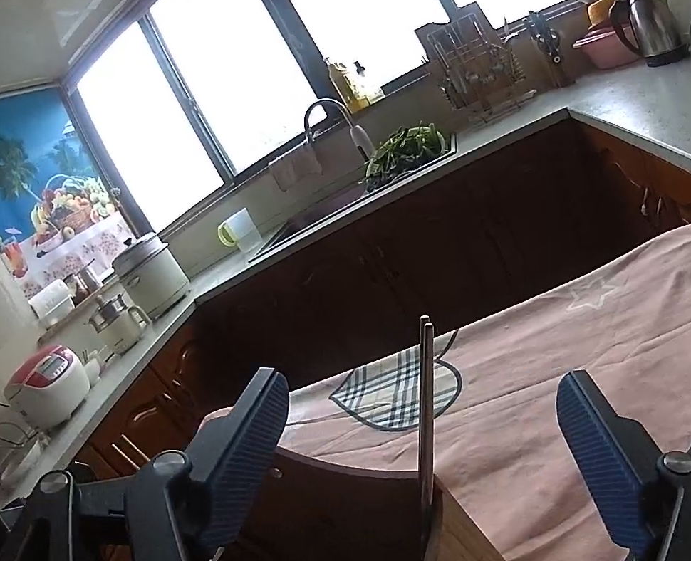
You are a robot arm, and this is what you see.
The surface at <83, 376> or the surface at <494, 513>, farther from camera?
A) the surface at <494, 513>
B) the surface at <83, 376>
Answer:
B) the surface at <83, 376>
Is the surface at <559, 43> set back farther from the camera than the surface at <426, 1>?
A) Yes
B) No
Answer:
B) No
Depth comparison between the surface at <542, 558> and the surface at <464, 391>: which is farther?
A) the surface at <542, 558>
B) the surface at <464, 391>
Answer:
B) the surface at <464, 391>
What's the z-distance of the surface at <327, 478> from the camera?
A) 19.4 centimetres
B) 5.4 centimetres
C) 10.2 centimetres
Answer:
A) 19.4 centimetres
